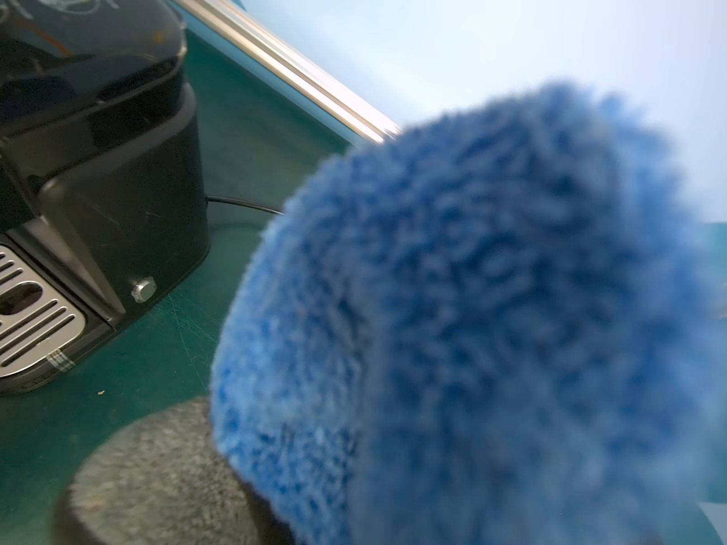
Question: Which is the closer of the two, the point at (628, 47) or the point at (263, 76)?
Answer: the point at (628, 47)

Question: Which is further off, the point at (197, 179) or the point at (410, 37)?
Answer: the point at (410, 37)

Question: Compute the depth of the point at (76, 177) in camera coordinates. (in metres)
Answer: 0.156 m

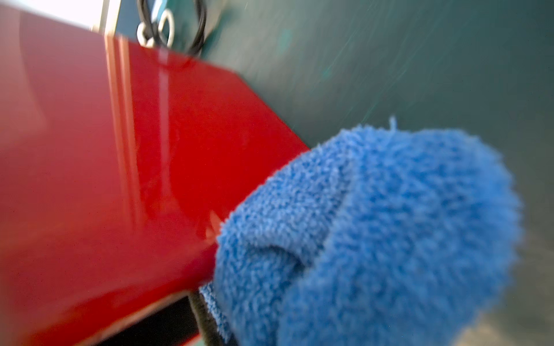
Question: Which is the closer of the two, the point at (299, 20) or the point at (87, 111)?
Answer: the point at (87, 111)

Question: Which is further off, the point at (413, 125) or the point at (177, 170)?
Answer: the point at (413, 125)

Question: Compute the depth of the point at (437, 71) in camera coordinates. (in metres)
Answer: 0.099 m

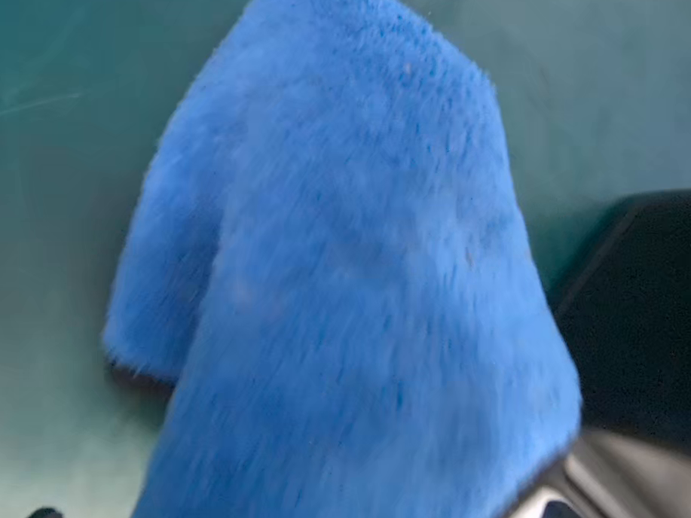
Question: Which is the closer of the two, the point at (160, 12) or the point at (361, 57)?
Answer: the point at (361, 57)

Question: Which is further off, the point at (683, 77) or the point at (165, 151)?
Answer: the point at (683, 77)

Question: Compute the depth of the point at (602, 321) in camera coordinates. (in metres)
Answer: 0.170 m

